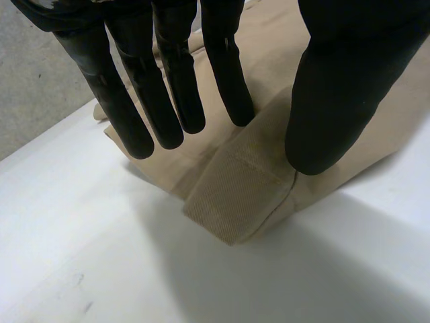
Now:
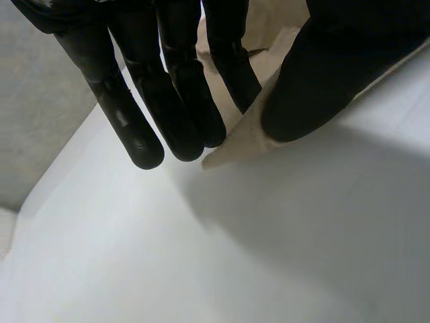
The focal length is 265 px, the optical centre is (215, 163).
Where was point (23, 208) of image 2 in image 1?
out of view
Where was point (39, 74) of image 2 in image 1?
out of view
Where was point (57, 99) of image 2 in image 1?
[5, 120]
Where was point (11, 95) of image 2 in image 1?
out of view
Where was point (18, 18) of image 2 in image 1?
out of view
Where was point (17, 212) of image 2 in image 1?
out of view
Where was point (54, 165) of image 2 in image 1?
out of view
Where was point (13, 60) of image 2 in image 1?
out of view
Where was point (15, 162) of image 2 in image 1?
out of view
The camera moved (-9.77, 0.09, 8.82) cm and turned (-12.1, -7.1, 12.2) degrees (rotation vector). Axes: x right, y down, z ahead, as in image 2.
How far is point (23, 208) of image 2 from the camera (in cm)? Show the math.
Same point in image 1: out of view, so can't triangulate
Depth ≈ 51.7 cm
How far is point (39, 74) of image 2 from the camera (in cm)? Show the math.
Same point in image 1: out of view, so can't triangulate
Depth ≈ 48.6 cm
